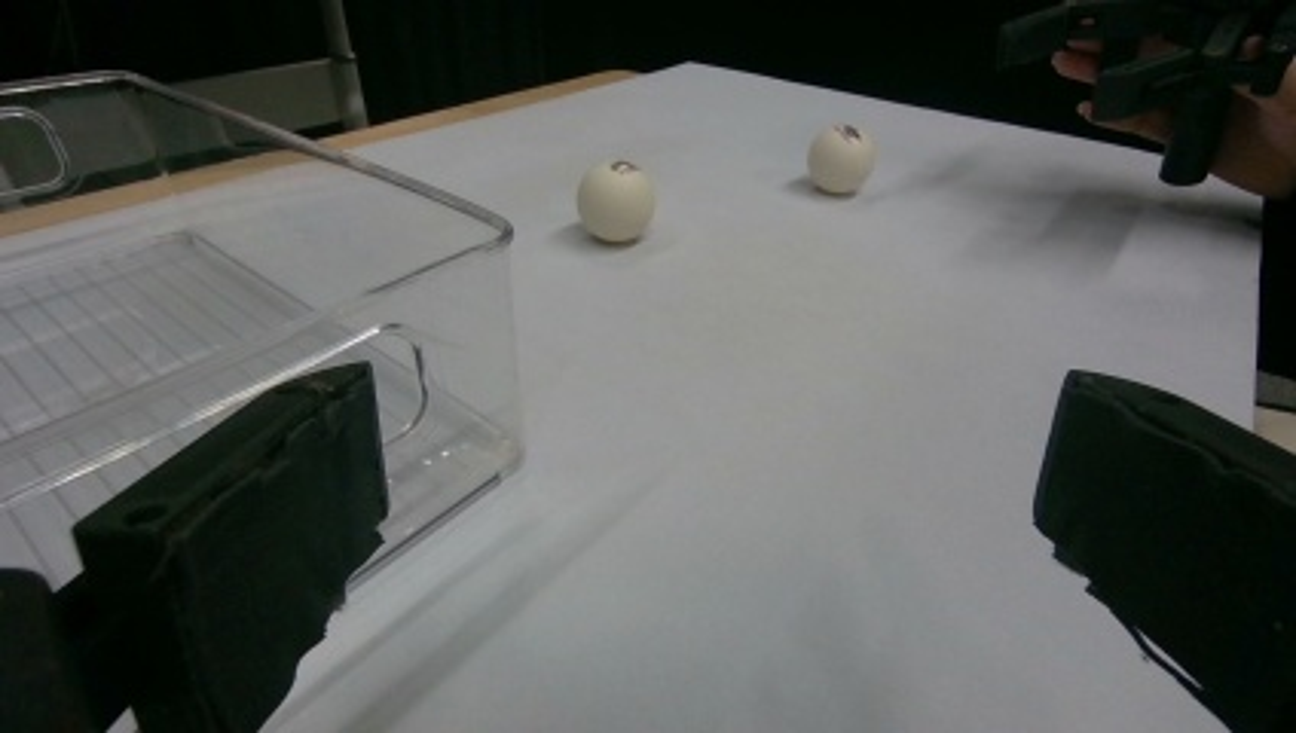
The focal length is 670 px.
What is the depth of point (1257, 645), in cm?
6.2
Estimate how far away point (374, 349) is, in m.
0.147
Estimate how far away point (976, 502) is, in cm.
20.9
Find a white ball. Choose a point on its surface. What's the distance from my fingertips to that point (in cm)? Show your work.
Where the fingertips would meet: at (704, 411), depth ~ 11.4 cm
White ball: at (612, 196), depth ~ 32.4 cm
Forward = object depth - fingertip depth = 32.4 - 11.4 = 21.0 cm
Right of the fingertips ~ -2.7 cm
Down from the fingertips ~ -9.1 cm
Total distance = sqrt(forward**2 + right**2 + down**2) = sqrt(21.0**2 + (-2.7)**2 + (-9.1)**2) = 23.0 cm
